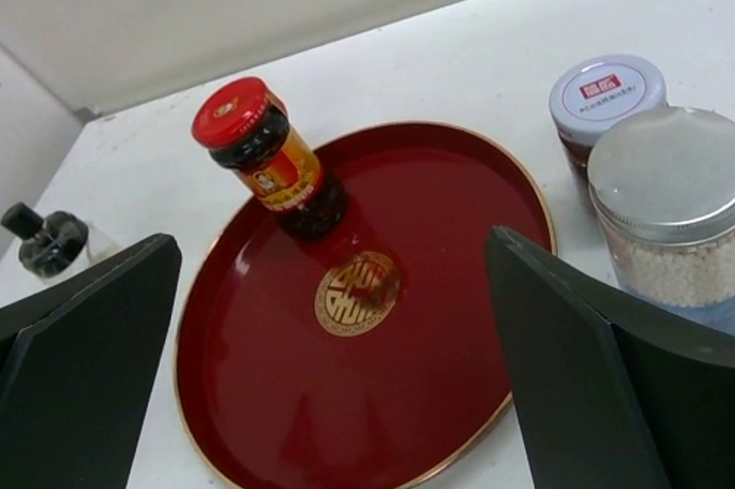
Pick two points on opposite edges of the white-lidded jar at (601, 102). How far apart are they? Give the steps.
Real size ≈ 6.5 cm
Endpoints: (561, 143), (645, 59)
Apparent size = √((645 - 561)² + (143 - 59)²) = 119 px
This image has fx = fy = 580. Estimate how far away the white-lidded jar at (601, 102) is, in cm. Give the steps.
Depth = focal length × real size / apparent size = 580 × 6.5 / 119 = 31.7 cm
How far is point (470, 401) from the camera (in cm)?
33.6
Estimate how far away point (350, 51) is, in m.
0.660
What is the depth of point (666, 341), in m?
0.074
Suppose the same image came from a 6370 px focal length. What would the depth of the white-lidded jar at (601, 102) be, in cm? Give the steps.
Depth = focal length × real size / apparent size = 6370 × 6.5 / 119 = 347.9 cm
